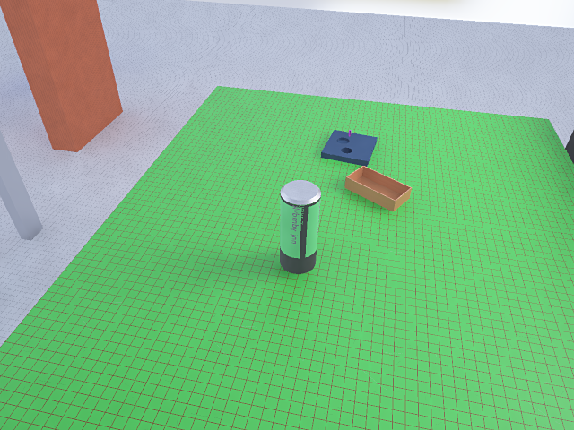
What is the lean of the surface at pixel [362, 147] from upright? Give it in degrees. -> 90°
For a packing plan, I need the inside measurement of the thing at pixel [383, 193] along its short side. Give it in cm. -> 5.0 cm
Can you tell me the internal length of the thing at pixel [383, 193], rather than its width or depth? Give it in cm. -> 10.0 cm
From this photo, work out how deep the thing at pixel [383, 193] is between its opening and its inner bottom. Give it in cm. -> 2.2 cm
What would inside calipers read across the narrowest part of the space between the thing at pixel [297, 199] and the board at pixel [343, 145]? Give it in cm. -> 27.1 cm
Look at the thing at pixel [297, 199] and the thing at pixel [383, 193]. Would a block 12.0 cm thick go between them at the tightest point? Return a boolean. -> true
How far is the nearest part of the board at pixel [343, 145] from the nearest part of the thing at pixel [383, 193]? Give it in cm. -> 3.6 cm
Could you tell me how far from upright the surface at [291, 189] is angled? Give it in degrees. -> 90°
